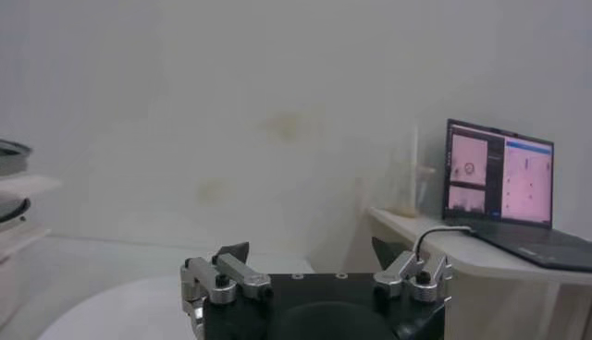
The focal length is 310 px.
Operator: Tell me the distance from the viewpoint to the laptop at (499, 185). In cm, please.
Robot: about 81.6 cm
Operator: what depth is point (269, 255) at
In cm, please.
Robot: about 76.4 cm
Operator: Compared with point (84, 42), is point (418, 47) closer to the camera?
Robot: no
